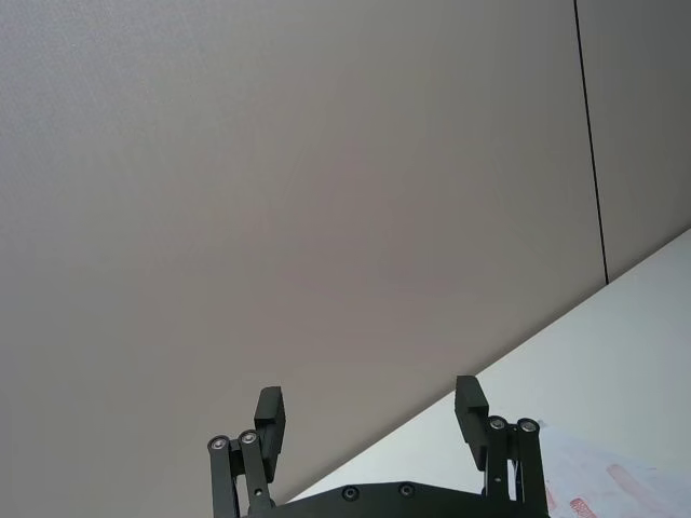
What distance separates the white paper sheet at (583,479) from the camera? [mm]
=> 296
